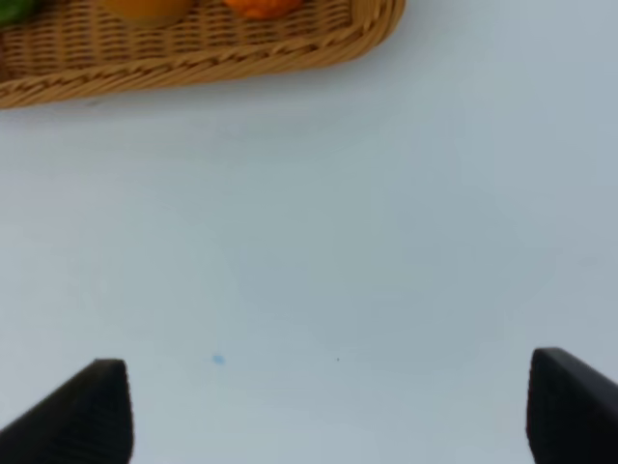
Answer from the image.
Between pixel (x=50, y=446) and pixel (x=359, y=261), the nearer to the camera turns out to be pixel (x=50, y=446).
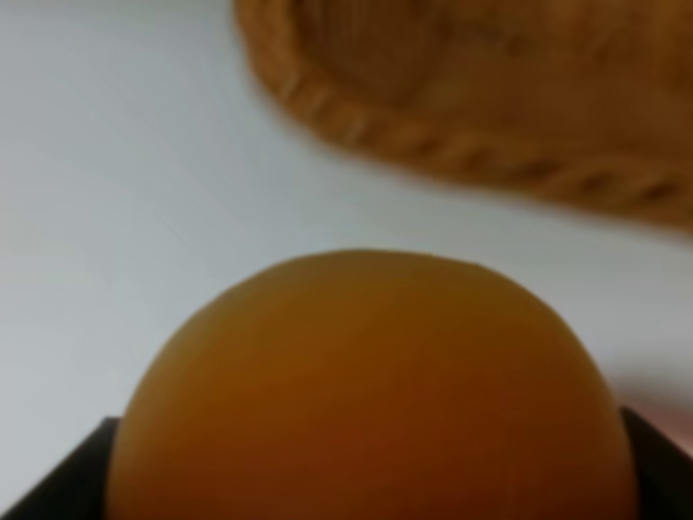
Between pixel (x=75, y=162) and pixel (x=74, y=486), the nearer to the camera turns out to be pixel (x=74, y=486).
